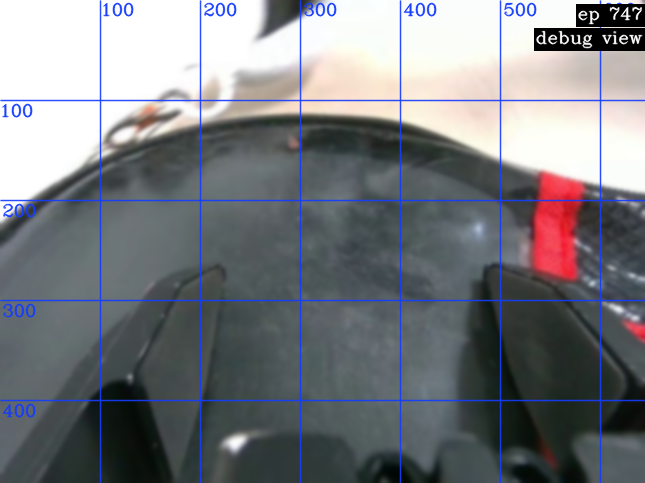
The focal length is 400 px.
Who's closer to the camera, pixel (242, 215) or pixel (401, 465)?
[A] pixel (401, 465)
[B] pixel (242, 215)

[A]

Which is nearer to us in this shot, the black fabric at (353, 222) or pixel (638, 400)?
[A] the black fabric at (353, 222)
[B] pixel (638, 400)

[B]

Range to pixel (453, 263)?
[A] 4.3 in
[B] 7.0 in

[A]

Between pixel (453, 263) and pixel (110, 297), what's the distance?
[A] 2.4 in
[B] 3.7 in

[B]

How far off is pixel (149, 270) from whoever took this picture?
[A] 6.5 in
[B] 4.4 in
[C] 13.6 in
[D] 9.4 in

[B]

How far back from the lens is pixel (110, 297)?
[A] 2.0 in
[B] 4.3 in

[B]

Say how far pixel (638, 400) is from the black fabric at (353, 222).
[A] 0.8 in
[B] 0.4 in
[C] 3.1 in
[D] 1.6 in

[C]

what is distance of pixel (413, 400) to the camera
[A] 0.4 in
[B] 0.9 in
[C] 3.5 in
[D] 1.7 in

[C]

